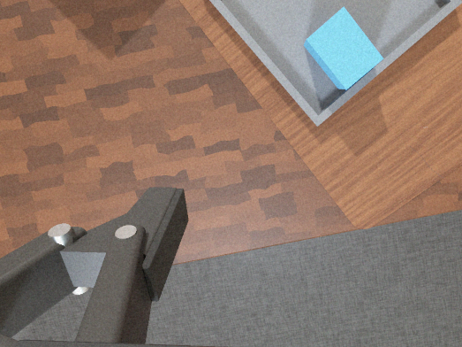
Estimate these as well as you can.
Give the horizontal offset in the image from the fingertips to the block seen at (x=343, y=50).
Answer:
Measured left/right from the fingertips, the block seen at (x=343, y=50) sits 25 millimeters to the right.
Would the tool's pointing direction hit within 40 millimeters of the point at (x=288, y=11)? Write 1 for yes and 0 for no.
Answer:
1
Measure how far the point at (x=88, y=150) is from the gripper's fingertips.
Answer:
The straight-line distance between the gripper tips and the point at (x=88, y=150) is 321 millimeters.
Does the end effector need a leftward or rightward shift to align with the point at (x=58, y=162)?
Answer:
The side of the gripper that the point at (x=58, y=162) is on is the left.
